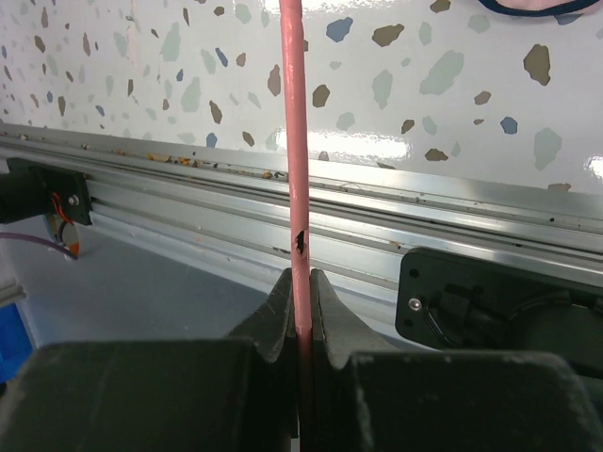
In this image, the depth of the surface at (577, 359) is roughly 15.7cm.
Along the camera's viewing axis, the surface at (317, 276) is 13.0cm out.
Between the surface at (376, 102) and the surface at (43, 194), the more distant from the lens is the surface at (43, 194).
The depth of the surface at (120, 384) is 3.1cm.
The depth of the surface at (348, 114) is 24.5cm.
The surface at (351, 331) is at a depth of 8.2cm.
